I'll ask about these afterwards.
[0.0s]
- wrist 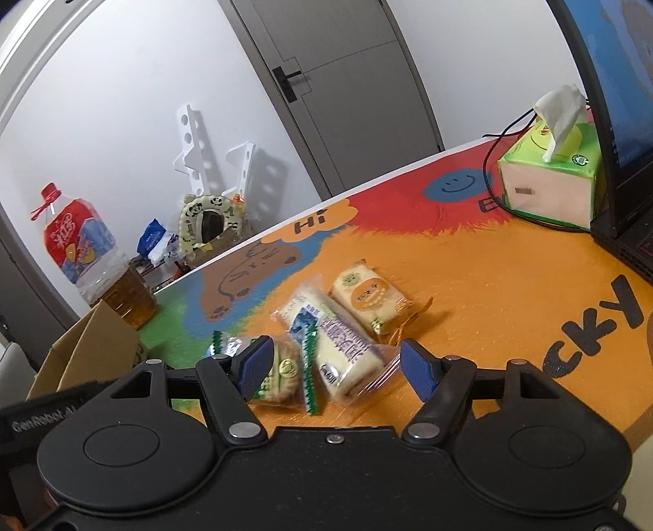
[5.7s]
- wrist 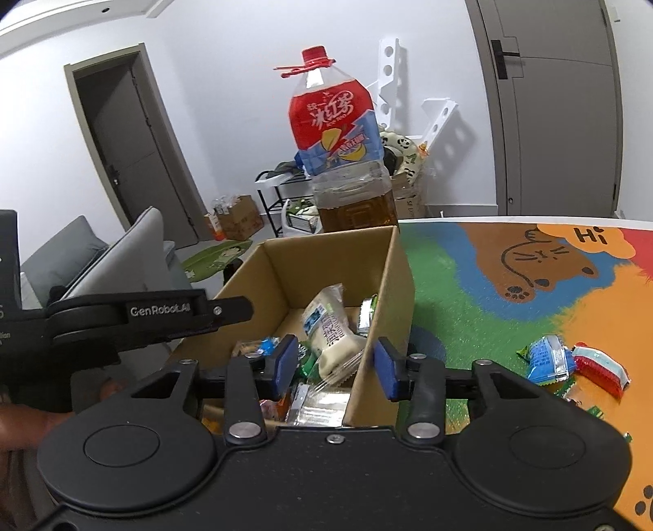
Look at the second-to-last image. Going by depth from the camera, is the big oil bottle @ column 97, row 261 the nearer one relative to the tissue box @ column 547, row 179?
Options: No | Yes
No
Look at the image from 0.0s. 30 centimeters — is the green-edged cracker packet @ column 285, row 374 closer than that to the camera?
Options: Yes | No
Yes
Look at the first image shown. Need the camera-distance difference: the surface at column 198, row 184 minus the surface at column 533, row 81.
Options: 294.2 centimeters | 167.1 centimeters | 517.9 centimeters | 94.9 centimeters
94.9 centimeters
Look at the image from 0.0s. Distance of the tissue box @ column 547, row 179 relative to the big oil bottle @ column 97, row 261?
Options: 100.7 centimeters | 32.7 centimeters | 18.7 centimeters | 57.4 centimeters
57.4 centimeters
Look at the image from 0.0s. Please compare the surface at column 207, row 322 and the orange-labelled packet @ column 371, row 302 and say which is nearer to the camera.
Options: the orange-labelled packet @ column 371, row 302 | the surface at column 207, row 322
the orange-labelled packet @ column 371, row 302
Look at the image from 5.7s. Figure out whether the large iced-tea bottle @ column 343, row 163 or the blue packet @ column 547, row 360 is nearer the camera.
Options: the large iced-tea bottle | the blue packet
the blue packet
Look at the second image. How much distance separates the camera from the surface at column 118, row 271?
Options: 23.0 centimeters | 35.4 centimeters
35.4 centimeters
